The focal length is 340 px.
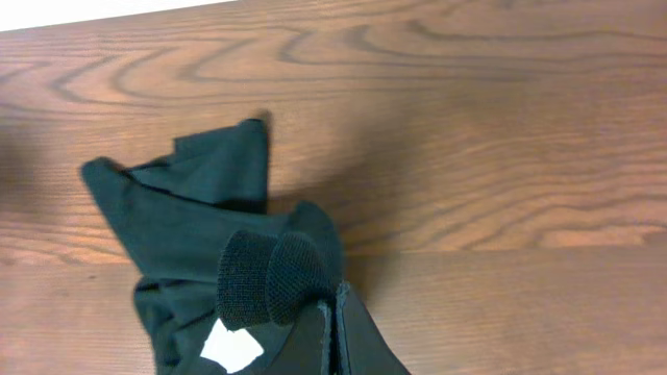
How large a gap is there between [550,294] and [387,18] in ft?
1.216

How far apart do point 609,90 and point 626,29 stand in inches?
3.05

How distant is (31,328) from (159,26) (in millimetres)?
426

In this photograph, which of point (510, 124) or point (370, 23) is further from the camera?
point (370, 23)

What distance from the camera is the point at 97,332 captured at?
40.3 cm

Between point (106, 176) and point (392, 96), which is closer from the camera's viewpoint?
point (392, 96)

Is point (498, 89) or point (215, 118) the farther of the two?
point (215, 118)

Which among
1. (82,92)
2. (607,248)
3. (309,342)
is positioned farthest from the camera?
(82,92)

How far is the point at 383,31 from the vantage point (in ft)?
1.398

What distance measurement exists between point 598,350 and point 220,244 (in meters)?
0.413

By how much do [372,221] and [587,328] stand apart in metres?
0.240

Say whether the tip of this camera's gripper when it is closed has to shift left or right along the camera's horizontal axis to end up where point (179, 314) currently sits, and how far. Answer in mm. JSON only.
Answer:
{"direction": "left", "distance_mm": 170}

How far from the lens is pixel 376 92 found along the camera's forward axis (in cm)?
41.3

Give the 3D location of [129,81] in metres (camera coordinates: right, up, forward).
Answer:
(-0.277, 0.144, 0.463)

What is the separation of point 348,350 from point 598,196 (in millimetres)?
412

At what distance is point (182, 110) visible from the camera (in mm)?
444

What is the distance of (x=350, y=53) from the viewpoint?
427 millimetres

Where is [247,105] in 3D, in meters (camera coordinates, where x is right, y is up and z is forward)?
(-0.106, 0.103, 0.432)

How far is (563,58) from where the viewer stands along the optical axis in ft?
1.281

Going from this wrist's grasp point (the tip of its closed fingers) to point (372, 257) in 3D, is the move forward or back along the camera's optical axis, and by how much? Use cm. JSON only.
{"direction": "forward", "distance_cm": 28.3}

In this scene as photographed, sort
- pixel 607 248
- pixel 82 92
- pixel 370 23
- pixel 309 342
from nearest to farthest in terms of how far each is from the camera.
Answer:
pixel 309 342 → pixel 607 248 → pixel 370 23 → pixel 82 92

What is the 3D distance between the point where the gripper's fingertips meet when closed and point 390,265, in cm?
29.1

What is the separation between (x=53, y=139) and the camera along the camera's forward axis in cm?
46.3

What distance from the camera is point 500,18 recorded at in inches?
16.10

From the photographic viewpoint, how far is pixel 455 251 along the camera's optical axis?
367mm

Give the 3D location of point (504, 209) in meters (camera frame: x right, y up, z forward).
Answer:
(0.191, -0.026, 0.369)

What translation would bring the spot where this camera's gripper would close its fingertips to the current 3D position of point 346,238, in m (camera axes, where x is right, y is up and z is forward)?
(0.019, -0.024, 0.290)
